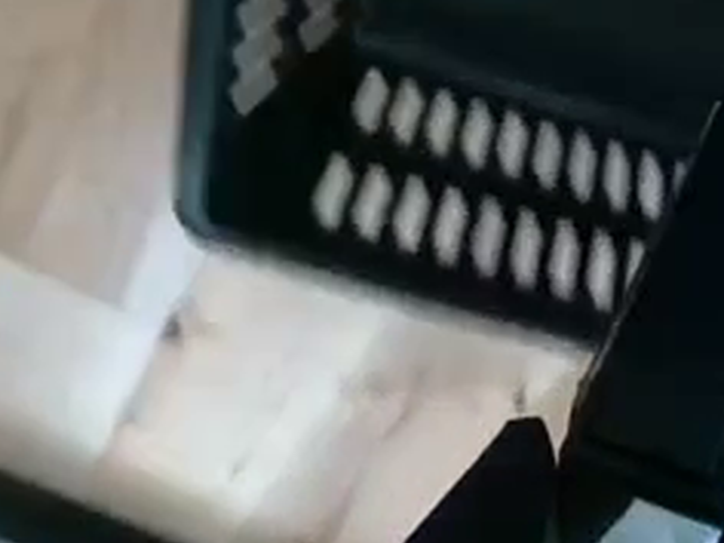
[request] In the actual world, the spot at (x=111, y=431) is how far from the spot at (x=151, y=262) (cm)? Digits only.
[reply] 7.4
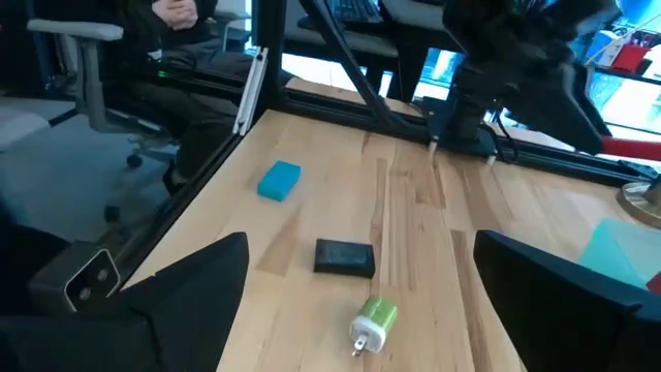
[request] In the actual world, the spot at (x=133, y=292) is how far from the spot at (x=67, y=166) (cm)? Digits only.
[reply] 204.0
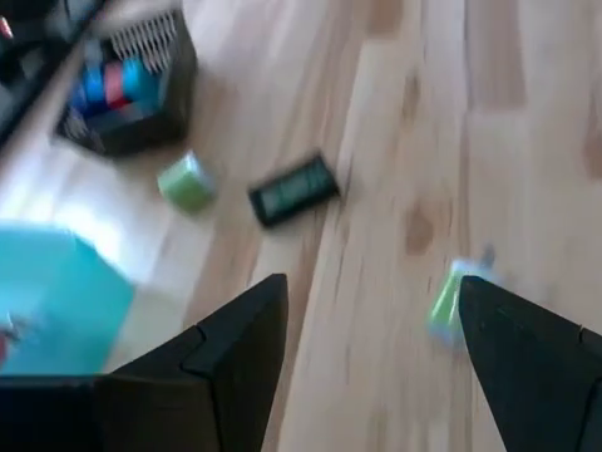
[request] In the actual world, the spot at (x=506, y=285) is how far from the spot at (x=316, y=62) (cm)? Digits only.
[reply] 26.8
